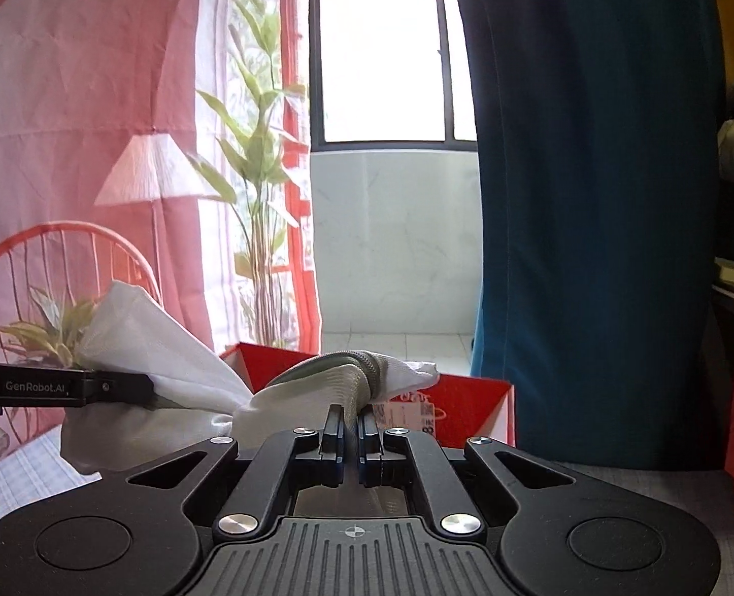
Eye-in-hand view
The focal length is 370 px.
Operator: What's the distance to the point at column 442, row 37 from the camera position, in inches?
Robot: 68.4
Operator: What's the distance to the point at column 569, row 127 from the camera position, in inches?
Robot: 12.3
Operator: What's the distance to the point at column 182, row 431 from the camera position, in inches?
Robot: 7.0
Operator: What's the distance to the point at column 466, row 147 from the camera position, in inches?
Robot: 73.6
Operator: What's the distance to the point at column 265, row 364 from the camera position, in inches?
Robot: 16.3
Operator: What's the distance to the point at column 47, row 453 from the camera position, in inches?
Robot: 14.0
